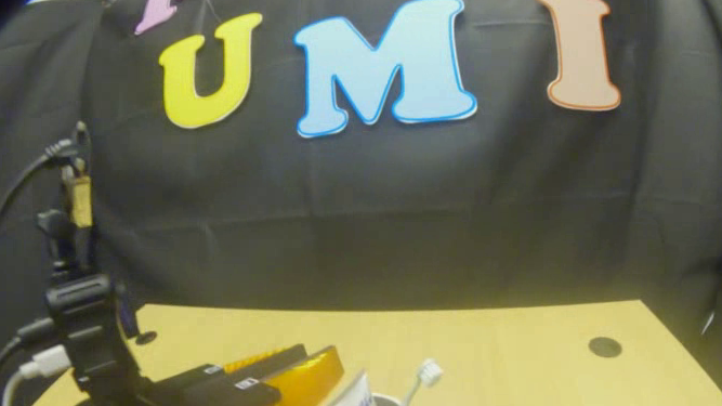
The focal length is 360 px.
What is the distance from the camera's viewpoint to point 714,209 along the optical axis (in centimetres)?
43.3

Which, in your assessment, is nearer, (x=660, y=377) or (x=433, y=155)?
(x=660, y=377)

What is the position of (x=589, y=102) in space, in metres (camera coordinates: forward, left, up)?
(0.510, -0.390, 0.234)

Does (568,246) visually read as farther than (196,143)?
No

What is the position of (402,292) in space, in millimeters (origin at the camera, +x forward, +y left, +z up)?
(690, -83, -209)

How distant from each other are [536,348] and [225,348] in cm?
52.2

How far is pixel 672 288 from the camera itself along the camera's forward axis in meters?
0.486

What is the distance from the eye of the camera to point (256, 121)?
2.462 feet

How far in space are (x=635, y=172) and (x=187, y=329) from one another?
95.4 cm

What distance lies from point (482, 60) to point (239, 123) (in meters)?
0.534

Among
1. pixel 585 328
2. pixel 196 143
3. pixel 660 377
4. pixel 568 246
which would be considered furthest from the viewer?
pixel 196 143

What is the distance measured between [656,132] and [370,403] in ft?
2.264

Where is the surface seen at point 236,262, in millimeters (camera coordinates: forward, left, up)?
(812, 311, -151)

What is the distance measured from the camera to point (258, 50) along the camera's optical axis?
73.5cm

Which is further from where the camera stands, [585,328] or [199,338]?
[199,338]

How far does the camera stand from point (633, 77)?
18.58 inches

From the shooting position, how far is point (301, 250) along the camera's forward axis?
75.2 centimetres

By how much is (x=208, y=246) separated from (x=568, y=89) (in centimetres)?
88.6

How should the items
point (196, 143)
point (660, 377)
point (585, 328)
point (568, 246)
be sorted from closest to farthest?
1. point (660, 377)
2. point (585, 328)
3. point (568, 246)
4. point (196, 143)

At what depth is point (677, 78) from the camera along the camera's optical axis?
430mm

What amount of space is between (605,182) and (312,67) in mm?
638

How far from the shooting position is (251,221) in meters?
0.783

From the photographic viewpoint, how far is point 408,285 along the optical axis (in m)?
0.684
